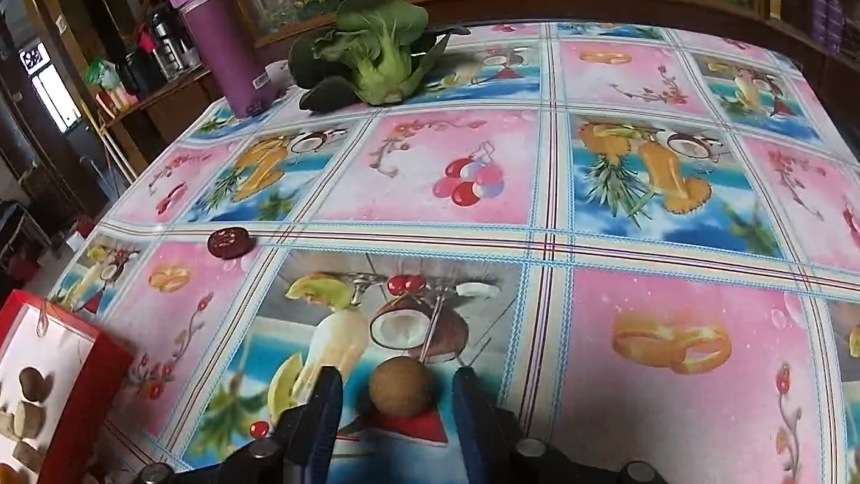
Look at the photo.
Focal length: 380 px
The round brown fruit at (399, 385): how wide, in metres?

0.021

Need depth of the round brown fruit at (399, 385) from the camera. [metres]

0.115

